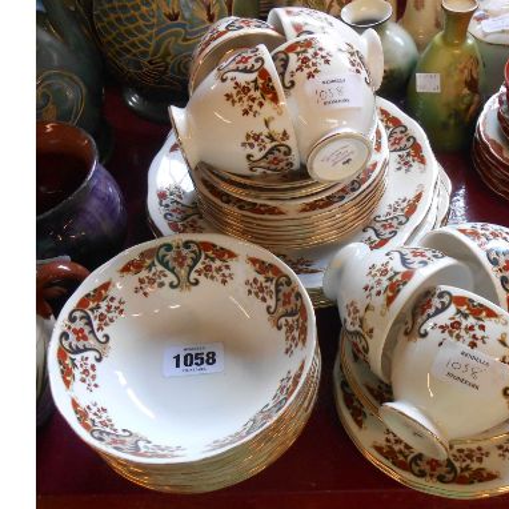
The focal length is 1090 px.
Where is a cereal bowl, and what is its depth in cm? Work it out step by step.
Location: (181, 348)
Edges: (53, 399), (309, 300)
Apparent size = √((309 - 53)² + (399 - 300)²) = 274 px
True size ≈ 15.5 cm
Distance from the camera = focal length · true size / apparent size = 1090 · 15.5 / 274 = 61.7 cm
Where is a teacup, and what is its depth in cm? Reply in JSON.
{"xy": [460, 369], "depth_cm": 54.2}
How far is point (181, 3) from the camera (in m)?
0.673
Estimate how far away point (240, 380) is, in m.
0.614
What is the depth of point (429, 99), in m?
0.731
